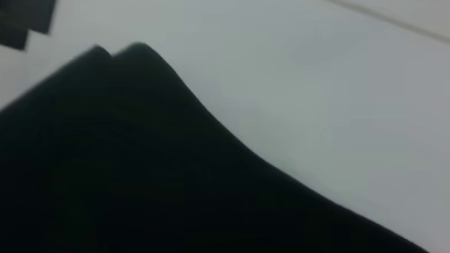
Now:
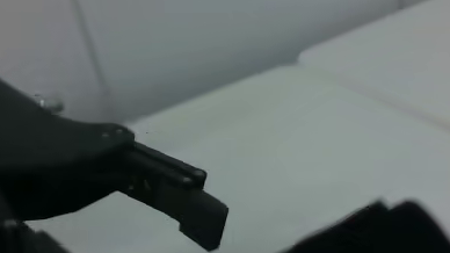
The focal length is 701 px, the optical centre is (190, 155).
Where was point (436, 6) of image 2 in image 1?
out of view
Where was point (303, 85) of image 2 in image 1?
out of view
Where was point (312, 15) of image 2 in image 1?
out of view
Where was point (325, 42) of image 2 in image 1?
out of view
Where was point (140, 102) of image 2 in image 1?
out of view
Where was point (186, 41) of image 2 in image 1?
out of view
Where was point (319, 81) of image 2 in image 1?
out of view
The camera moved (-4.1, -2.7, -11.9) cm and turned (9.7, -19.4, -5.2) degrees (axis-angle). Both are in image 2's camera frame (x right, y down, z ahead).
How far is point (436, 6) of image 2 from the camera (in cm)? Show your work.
In image 1: out of view, so can't triangulate
Depth: about 85.5 cm
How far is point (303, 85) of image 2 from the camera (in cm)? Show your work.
In image 1: out of view, so can't triangulate
Depth: about 75.1 cm
